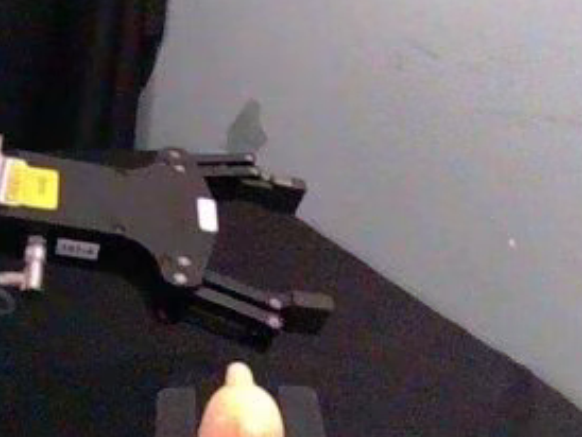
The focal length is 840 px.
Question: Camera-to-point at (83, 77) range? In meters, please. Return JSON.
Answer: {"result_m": 0.965}

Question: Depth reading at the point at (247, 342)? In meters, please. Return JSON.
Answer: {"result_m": 0.351}

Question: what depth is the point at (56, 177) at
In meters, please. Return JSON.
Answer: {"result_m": 0.359}

